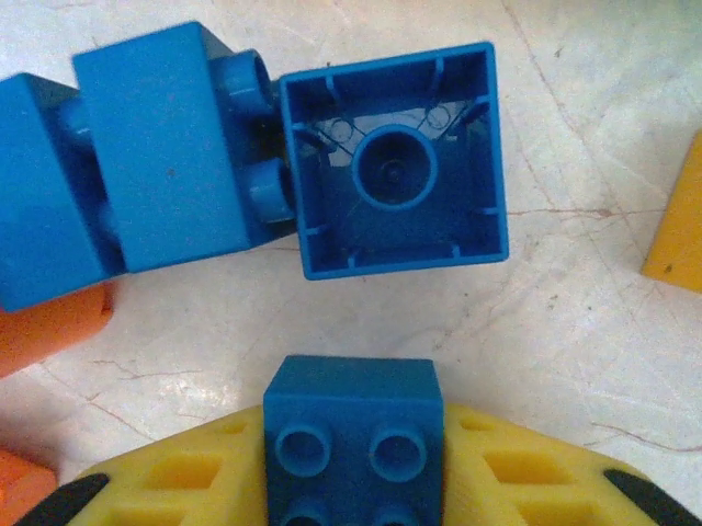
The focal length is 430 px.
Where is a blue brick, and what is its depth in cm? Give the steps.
Position in the image: (351, 400)
Endpoints: (264, 440), (443, 440)
Apparent size = 443 - 264 = 179 px
Physical size ~ 3.2 cm
Distance = focal length * physical size / apparent size = 430 * 3.2 / 179 = 7.7 cm
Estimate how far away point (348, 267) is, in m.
0.067
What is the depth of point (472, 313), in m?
0.089
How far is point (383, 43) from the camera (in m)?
0.083
